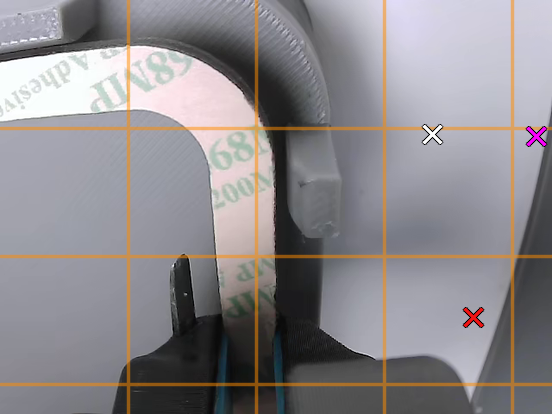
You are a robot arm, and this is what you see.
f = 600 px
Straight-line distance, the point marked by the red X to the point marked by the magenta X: 0.08 m.
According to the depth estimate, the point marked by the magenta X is 0.17 m from the camera.
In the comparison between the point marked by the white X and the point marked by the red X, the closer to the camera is the point marked by the white X.
